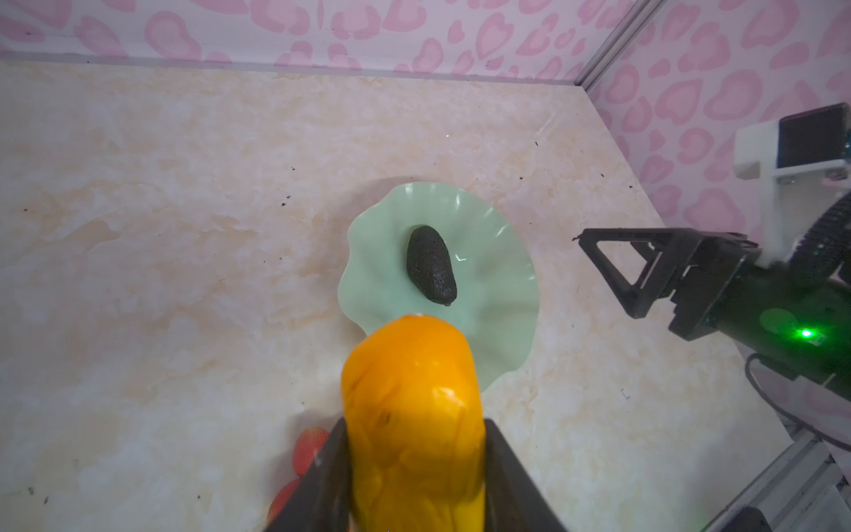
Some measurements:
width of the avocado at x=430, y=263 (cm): 5.1
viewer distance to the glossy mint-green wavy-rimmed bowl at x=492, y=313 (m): 0.364
